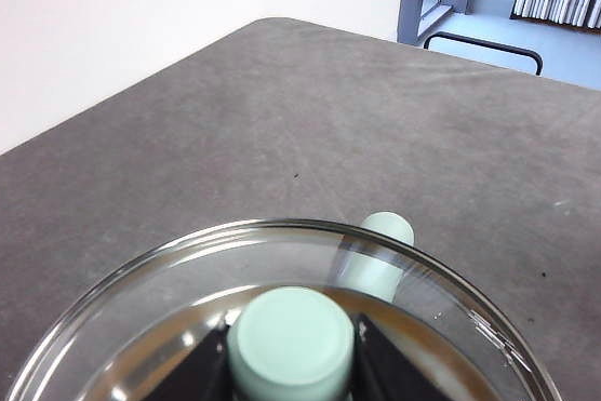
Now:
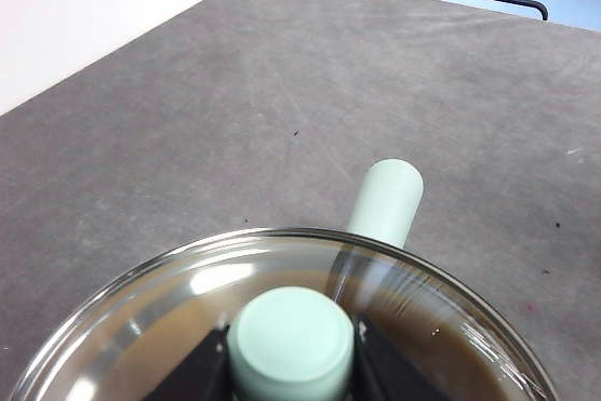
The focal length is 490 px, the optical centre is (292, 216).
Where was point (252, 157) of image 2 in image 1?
[254, 197]
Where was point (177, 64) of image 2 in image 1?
[186, 104]
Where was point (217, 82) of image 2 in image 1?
[223, 123]
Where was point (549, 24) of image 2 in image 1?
[540, 78]
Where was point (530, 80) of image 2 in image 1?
[520, 132]
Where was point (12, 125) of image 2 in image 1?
[25, 158]
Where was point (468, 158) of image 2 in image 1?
[460, 206]
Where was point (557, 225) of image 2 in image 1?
[543, 274]
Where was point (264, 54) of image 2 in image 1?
[268, 98]
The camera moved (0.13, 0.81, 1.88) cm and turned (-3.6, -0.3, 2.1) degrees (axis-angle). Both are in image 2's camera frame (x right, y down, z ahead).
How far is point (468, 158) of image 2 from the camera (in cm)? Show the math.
Match in image 1: (460, 206)
Lens distortion: small
With the camera's turn undone = (460, 206) rotated by (3.6, 0.3, -2.1) degrees = (462, 169)
Shift in y = 169 - 158 = 11 px
Pixels from centre = 169 - 216 = -47 px
Depth = (focal length · move down - pixels from centre · move ahead) / shift = (490 · 0.81 - (-47) · 1.88) / 11 = (396.9 - (-88.36)) / 11 = 485.26 / 11 = 44.1 cm
